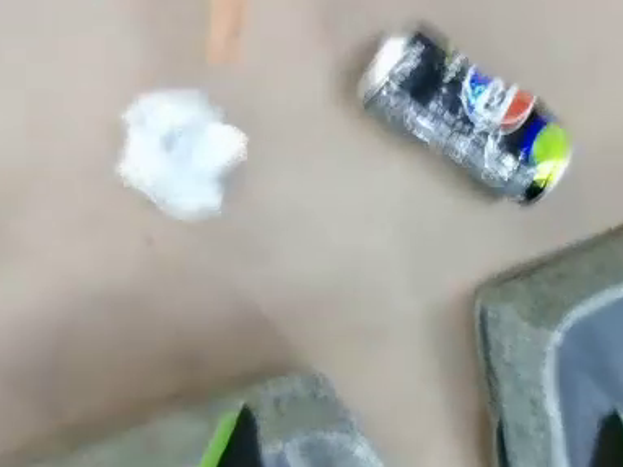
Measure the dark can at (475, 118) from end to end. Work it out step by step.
True size ~ 11.3 cm
Opposite edges: (376, 55), (562, 173)
Size in pixels = sqrt((562 - 376)**2 + (173 - 55)**2) = 220 px
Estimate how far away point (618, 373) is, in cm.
38.1
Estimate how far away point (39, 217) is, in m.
0.27
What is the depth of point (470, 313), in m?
0.35
